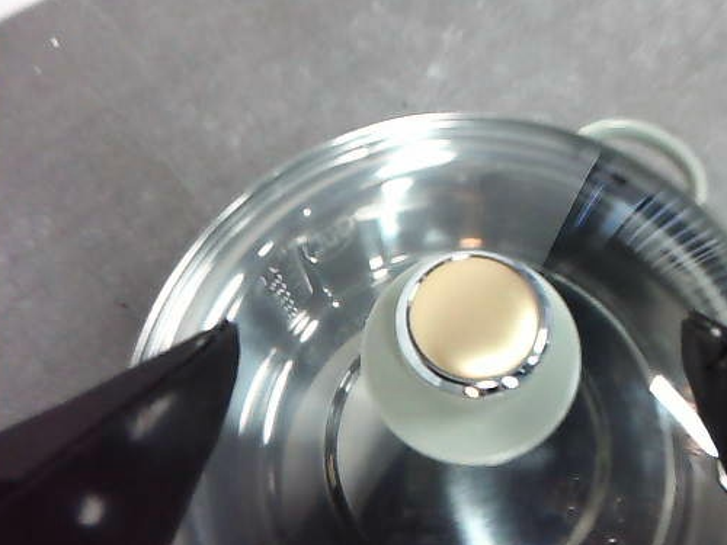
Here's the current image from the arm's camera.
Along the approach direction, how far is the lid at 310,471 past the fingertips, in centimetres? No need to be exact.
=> 13 cm
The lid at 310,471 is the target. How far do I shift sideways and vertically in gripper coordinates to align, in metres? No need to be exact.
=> left: 0.07 m; down: 0.15 m
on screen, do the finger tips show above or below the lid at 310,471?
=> above
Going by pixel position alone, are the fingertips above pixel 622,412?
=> yes
